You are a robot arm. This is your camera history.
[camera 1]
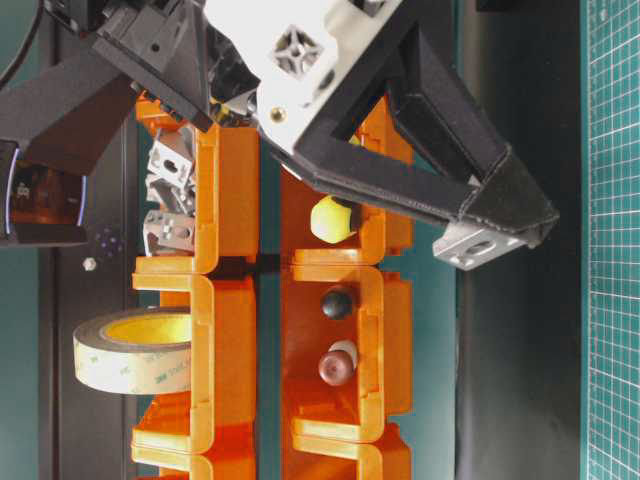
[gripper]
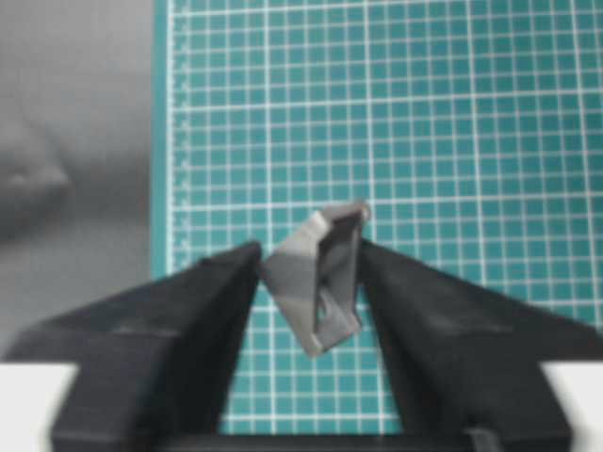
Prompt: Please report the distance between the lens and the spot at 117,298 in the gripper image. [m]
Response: 0.104

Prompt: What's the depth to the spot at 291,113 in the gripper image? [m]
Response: 0.291

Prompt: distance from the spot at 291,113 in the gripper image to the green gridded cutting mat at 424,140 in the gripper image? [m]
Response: 0.064

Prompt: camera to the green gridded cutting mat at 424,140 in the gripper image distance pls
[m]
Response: 0.285

